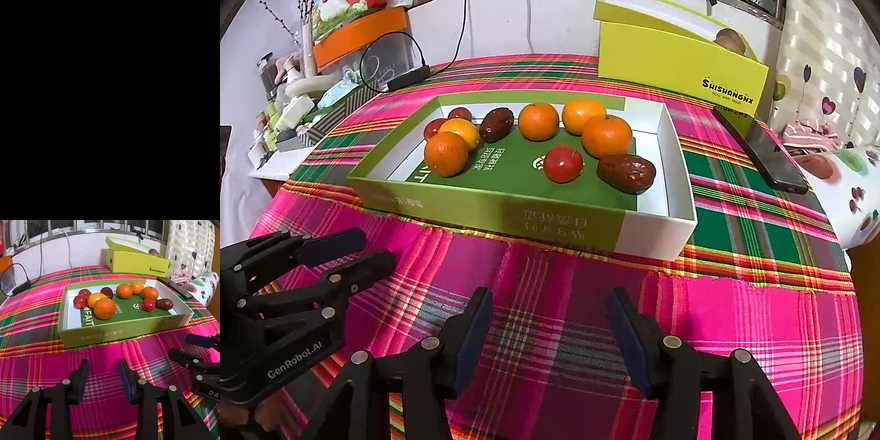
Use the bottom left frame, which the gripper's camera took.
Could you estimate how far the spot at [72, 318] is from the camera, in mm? About 178 millimeters
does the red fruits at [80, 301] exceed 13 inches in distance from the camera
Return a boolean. False
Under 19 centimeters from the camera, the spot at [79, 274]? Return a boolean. False
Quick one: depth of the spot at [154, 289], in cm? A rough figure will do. About 21 centimeters
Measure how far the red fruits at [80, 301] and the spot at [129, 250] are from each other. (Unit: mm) About 313 millimeters
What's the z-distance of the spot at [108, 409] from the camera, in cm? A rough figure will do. About 9 centimeters
